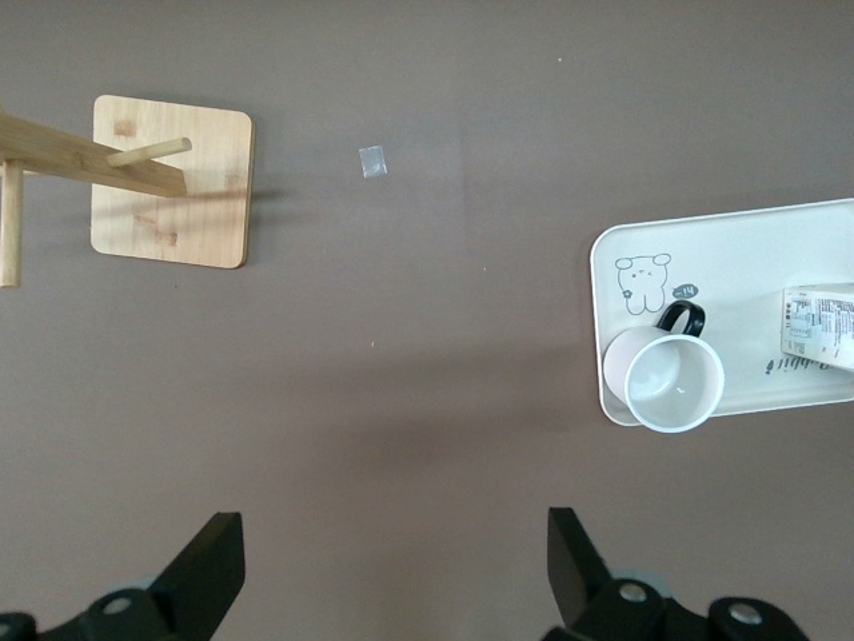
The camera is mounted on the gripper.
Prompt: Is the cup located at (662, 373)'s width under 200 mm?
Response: Yes

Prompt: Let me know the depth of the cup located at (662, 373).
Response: Approximately 571 mm

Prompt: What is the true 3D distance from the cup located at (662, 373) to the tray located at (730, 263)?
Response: Approximately 137 mm

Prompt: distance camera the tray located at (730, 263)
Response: Approximately 552 mm

